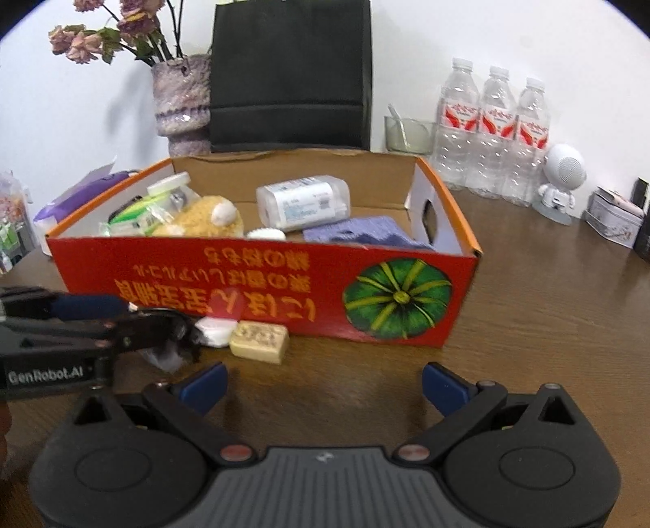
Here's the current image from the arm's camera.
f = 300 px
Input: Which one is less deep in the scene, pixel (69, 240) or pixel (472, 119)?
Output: Pixel (69, 240).
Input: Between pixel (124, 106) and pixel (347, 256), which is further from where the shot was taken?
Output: Pixel (124, 106).
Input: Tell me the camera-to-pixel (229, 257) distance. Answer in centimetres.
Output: About 15.6 cm.
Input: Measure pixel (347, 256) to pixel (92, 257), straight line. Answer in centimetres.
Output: About 18.4 cm.
